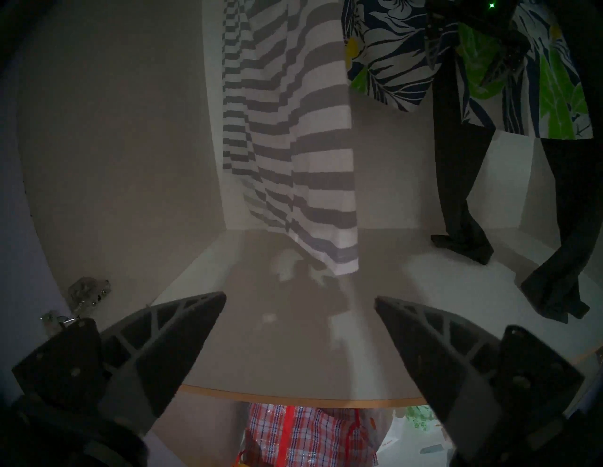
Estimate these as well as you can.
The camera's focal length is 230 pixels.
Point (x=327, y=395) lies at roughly 9 inches from the camera.
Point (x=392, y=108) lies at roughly 22 inches from the camera.
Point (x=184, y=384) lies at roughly 10 inches from the camera.
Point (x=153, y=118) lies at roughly 16 inches from the camera.
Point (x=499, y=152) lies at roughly 22 inches from the camera.
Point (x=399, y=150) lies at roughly 24 inches from the camera.
